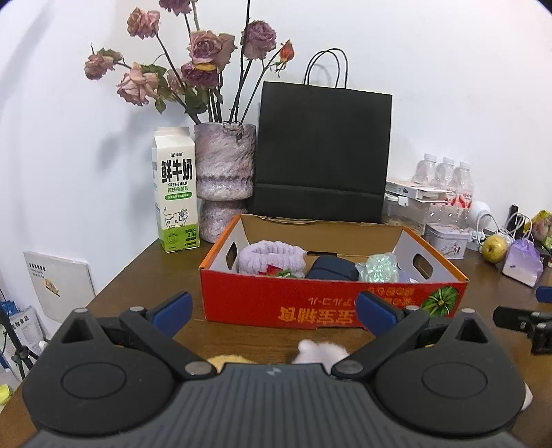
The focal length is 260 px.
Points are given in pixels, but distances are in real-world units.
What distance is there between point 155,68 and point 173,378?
50.5 centimetres

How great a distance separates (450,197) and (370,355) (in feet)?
2.062

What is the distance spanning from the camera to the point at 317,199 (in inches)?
18.99

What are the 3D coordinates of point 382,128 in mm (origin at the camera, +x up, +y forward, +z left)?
(190, 428, -202)

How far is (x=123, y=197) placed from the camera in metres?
0.606

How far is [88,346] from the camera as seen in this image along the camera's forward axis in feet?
0.184

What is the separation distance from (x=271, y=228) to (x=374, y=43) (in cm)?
51.4

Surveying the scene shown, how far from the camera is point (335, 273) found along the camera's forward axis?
35.0 cm

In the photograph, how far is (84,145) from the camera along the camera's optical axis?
558 millimetres

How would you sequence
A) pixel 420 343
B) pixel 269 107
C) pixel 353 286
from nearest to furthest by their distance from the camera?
pixel 420 343 → pixel 353 286 → pixel 269 107

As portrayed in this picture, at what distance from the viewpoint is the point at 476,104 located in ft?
1.613

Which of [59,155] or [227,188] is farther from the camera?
[59,155]

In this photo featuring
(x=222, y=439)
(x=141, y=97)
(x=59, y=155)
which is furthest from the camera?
(x=59, y=155)

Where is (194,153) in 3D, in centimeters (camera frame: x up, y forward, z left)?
(13.7, 43.8, 14.5)

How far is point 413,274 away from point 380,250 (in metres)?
0.100

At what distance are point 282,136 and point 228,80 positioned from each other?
218 mm

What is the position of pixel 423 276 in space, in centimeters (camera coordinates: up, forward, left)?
(-7.5, 35.9, -23.7)

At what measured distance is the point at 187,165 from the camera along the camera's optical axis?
0.435m

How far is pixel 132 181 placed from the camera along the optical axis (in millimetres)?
592

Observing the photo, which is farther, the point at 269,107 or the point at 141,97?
the point at 269,107

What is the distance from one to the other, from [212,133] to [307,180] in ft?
0.642

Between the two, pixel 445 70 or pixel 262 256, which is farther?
pixel 445 70

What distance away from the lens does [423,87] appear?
496mm
